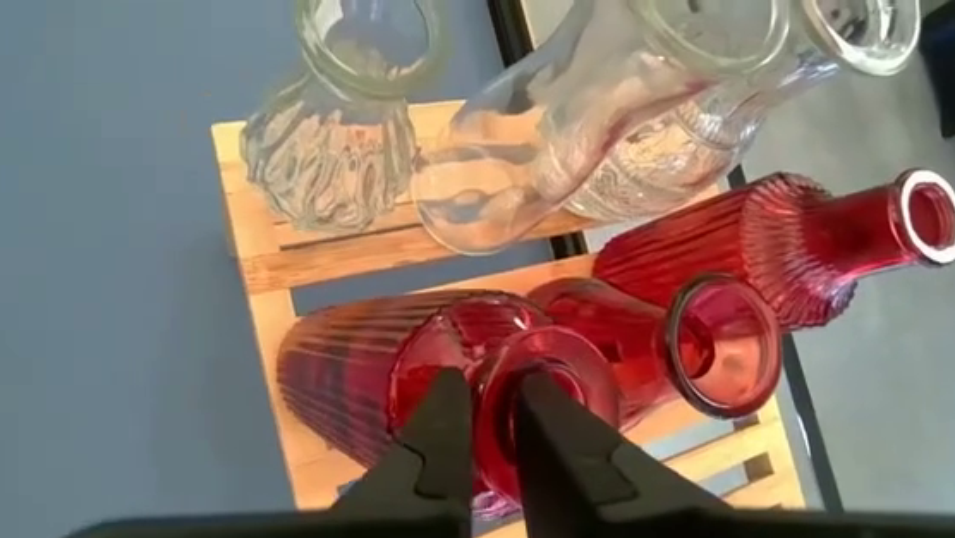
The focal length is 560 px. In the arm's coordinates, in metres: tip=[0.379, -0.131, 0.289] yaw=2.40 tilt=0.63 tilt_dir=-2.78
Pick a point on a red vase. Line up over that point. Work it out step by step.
Red vase: pixel (380, 387)
Spot straight below the gripper: (310, 413)
Gap right in the picture ~ -0.016 m (measured in the arm's xy plane; from this camera angle, the point appears right of the landing spot)
Gap up in the picture ~ 0.004 m
Picture right, in the arm's axes = (cos(yaw), sin(yaw)) = (cos(2.40), sin(2.40)) = (-0.737, 0.675)
Picture up, in the arm's axes = (-sin(yaw), cos(yaw)) = (-0.675, -0.737)
Move = gap right * picture right + gap up * picture up = -0.016 * (-0.737, 0.675) + 0.004 * (-0.675, -0.737) = (0.009, -0.014) m
New position = tip + move = (0.379, -0.131) + (0.009, -0.014) = (0.388, -0.145) m
Length of the move = sqrt(0.009**2 + (-0.014)**2) = 0.017 m
Lined up already (within 0.02 m)? 0.017 < 0.02, so yes
